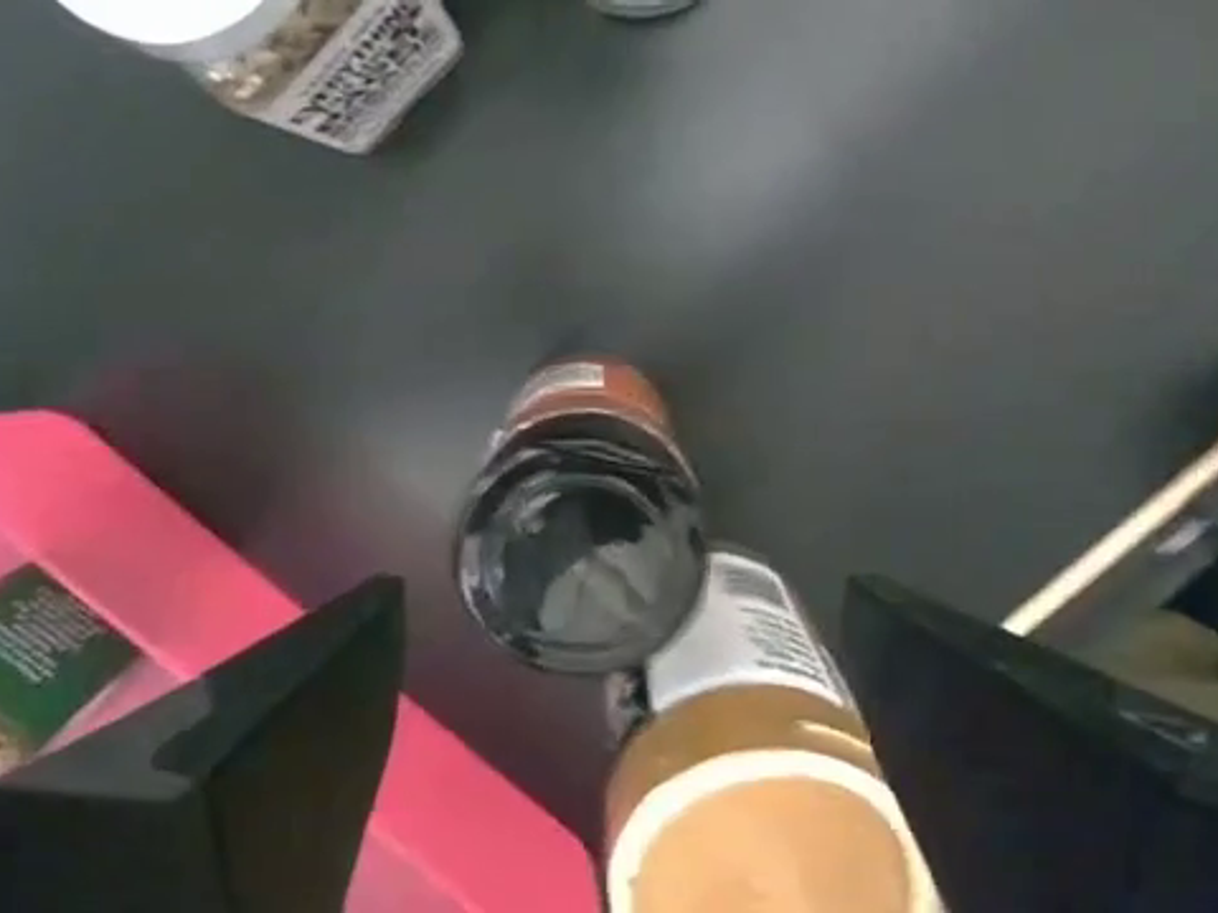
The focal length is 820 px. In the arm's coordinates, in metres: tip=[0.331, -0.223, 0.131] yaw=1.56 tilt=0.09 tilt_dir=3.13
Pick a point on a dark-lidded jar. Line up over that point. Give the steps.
Dark-lidded jar: at (582, 549)
Spot straight below the gripper: (614, 534)
Error right in the image ≈ -0.005 m
Error up in the image ≈ -0.003 m
Image right, in the arm's axes = (cos(yaw), sin(yaw)) = (cos(1.56), sin(1.56)) = (0.011, 1.000)
Image up, in the arm's axes = (-sin(yaw), cos(yaw)) = (-1.000, 0.011)
Move = error right × image right + error up × image up = -0.005 × (0.011, 1.000) + (-0.003) × (-1.000, 0.011) = (0.003, -0.005) m
Target = tip + move = (0.331, -0.223) + (0.003, -0.005) = (0.334, -0.228) m
Length of the move = √(0.003² + (-0.005)²) = 0.006 m
Already lined up (within 0.02 m)? 0.006 < 0.02, so yes
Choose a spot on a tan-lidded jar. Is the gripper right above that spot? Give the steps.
Tan-lidded jar: at (762, 812)
Spot straight below the gripper: (614, 534)
Error right in the image ≈ 0.027 m
Error up in the image ≈ -0.048 m
Image right, in the arm's axes = (cos(yaw), sin(yaw)) = (cos(1.56), sin(1.56)) = (0.011, 1.000)
Image up, in the arm's axes = (-sin(yaw), cos(yaw)) = (-1.000, 0.011)
Move = error right × image right + error up × image up = 0.027 × (0.011, 1.000) + (-0.048) × (-1.000, 0.011) = (0.048, 0.026) m
Target = tip + move = (0.331, -0.223) + (0.048, 0.026) = (0.379, -0.197) m
Length of the move = √(0.048² + 0.026²) = 0.055 m
Lined up (within 0.02 m)? 0.055 ≥ 0.02, so no
